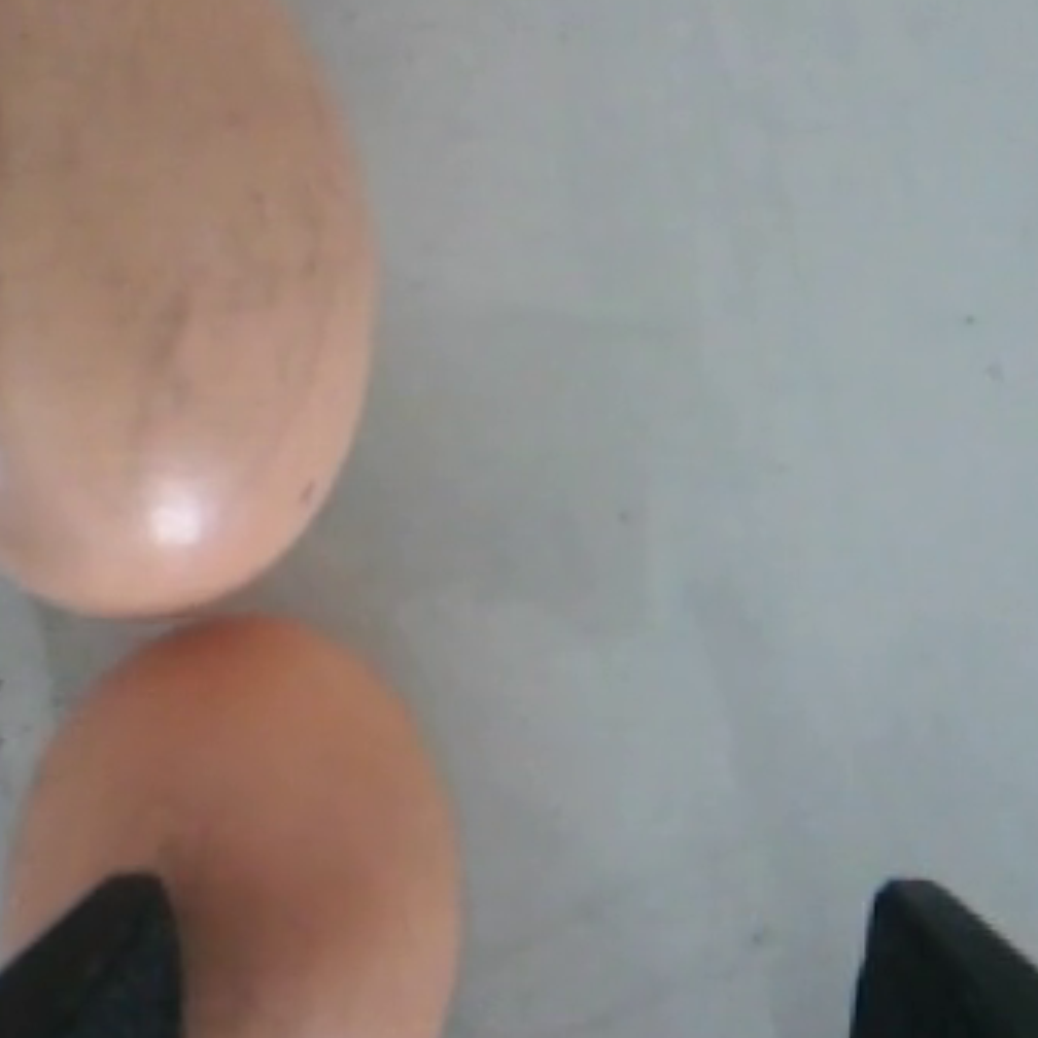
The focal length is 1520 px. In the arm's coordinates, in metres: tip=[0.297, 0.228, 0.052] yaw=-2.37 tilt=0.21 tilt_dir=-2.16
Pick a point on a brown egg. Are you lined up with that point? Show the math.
Brown egg: at (242, 764)
Where the gripper would land: (423, 716)
Gap right in the picture: about -0.021 m
Gap up in the picture: about 0.010 m, after correcting for the viewing angle (in raw pixels, the point is below the landing spot)
Picture right, in the arm's axes = (cos(yaw), sin(yaw)) = (cos(-2.37), sin(-2.37)) = (-0.717, -0.697)
Picture up, in the arm's axes = (-sin(yaw), cos(yaw)) = (0.697, -0.717)
Move = gap right * picture right + gap up * picture up = -0.021 * (-0.717, -0.697) + 0.010 * (0.697, -0.717) = (0.022, 0.007) m
Goal = tip + move = (0.297, 0.228) + (0.022, 0.007) = (0.319, 0.235) m
Length of the move = sqrt(0.022^2 + 0.007^2) = 0.023 m
Lined up (within 0.02 m)? 0.023 >= 0.02, so no
